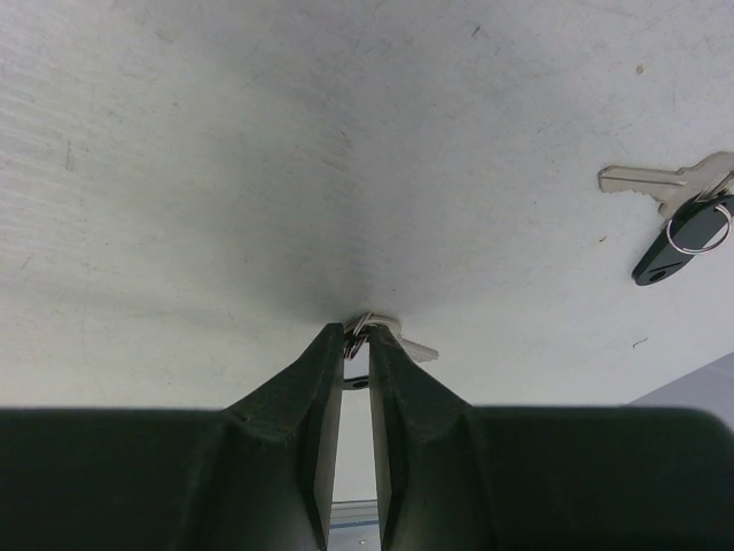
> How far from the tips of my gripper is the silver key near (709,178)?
120 millimeters
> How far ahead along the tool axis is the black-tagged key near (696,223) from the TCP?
26 millimeters
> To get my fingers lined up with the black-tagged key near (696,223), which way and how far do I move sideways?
113 millimeters to the right
